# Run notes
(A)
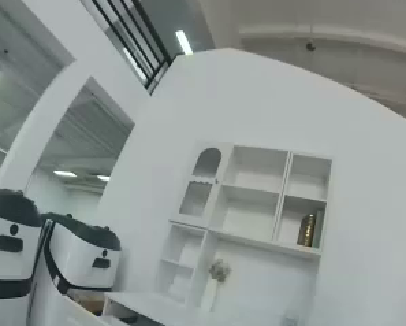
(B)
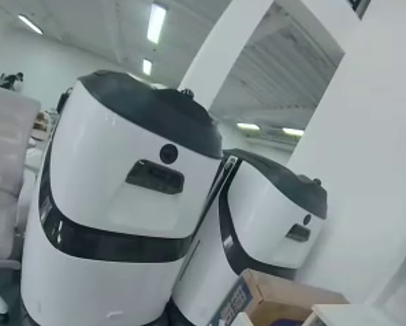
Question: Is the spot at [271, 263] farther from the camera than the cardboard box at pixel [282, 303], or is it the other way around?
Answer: the spot at [271, 263]

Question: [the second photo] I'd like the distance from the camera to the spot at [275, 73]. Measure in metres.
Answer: 3.07 metres

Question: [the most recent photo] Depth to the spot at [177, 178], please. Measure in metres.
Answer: 0.62 metres

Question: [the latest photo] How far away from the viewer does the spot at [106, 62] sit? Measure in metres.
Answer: 4.98 metres

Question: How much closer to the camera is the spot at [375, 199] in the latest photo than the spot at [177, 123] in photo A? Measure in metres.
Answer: 1.43 metres

